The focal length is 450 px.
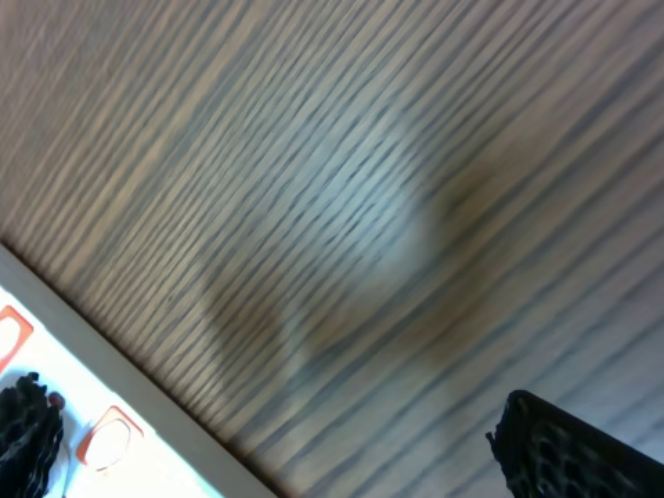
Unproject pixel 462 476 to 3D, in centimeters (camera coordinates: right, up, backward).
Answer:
(4.0, -7.1, -14.5)

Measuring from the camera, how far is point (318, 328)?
149 mm

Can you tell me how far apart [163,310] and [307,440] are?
6.9 cm

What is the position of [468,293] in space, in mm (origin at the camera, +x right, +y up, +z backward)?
(40, -13, -138)

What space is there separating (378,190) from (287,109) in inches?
1.52

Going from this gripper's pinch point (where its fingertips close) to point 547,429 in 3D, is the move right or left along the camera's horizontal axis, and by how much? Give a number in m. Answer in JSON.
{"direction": "right", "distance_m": 0.048}

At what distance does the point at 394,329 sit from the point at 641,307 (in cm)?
6.6

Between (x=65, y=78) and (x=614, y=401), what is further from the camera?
(x=65, y=78)

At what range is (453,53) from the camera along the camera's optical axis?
5.15 inches

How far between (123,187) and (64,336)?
0.190 feet

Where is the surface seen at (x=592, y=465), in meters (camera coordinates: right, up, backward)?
(0.040, -0.034, -0.074)

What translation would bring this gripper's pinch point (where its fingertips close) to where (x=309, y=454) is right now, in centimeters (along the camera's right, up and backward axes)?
(0.2, -3.7, -6.1)

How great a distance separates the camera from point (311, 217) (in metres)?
0.145

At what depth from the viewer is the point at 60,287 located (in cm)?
16.9

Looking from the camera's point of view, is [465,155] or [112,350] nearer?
[465,155]

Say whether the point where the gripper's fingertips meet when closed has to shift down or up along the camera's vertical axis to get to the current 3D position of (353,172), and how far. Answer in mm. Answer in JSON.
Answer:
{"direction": "up", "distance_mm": 58}

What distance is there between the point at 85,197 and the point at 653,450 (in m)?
0.199

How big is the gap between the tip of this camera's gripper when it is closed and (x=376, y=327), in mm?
57

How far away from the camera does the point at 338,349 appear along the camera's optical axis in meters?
0.148

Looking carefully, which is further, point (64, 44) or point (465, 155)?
point (64, 44)

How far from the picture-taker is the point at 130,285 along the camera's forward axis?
0.162 m

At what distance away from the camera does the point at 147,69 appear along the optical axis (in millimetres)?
150

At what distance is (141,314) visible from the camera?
0.534 ft

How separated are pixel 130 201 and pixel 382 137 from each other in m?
0.092

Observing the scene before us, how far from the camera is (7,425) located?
0.231 ft
